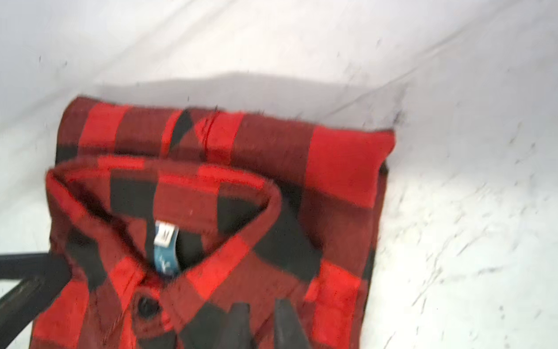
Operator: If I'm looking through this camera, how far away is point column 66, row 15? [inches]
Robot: about 9.9 inches
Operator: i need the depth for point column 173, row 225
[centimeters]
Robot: about 16.2 centimeters
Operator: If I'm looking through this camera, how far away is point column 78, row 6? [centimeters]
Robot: about 24.8 centimeters
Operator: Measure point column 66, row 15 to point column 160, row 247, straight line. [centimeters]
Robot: about 23.5 centimeters
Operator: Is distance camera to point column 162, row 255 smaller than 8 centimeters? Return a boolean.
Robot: false
